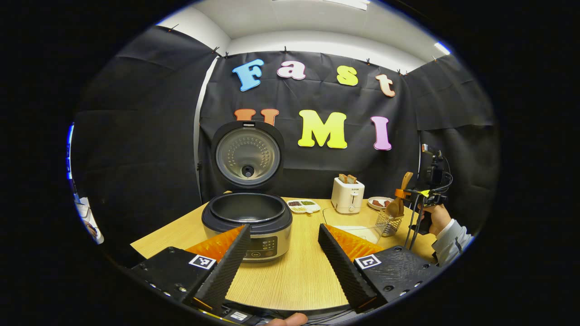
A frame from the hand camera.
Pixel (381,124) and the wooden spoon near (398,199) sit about 74.3 cm from each other.
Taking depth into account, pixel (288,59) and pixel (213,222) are 123.9 cm apart.
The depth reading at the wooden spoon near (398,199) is 35.0 cm.
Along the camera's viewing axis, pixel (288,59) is 84.5 cm out.
